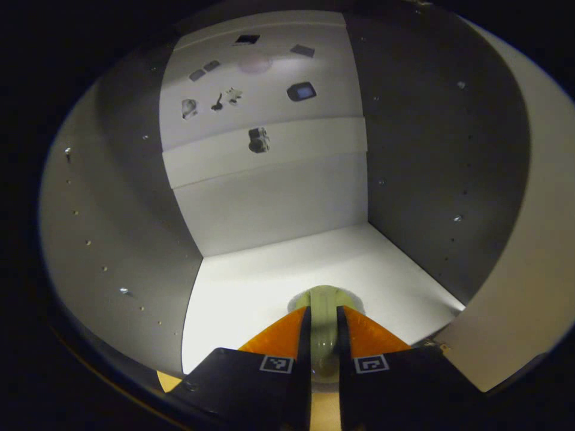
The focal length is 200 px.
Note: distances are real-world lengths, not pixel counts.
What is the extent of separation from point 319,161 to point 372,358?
1.046 ft

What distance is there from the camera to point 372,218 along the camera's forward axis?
1.173 ft

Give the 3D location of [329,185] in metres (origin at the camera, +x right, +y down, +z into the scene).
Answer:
(0.075, -0.063, 0.340)

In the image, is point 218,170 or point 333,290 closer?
point 333,290

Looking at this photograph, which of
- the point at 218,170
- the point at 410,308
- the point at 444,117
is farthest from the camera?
the point at 218,170

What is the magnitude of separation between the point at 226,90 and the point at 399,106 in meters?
0.27

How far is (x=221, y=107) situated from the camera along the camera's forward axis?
0.26 meters

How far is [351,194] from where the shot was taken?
0.35m

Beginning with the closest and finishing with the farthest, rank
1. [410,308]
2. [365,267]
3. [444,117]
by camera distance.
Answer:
[444,117], [410,308], [365,267]

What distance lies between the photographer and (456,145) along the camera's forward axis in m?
0.12

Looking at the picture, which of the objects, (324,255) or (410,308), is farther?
(324,255)

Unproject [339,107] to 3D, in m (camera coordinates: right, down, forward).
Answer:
(0.082, -0.219, 0.281)

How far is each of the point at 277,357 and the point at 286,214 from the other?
29.4 centimetres

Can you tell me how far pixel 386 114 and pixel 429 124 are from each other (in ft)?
0.30

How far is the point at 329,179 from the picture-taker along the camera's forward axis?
1.100 ft

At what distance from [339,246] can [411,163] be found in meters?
0.20

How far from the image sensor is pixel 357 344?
0.245 feet

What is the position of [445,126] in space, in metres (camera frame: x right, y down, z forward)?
(0.153, -0.107, 0.123)

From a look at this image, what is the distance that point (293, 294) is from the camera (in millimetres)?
242

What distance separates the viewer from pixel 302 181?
32.9 cm

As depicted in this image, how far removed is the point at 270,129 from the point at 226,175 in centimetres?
11.2

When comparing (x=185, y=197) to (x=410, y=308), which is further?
(x=185, y=197)

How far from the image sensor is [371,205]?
1.158 feet
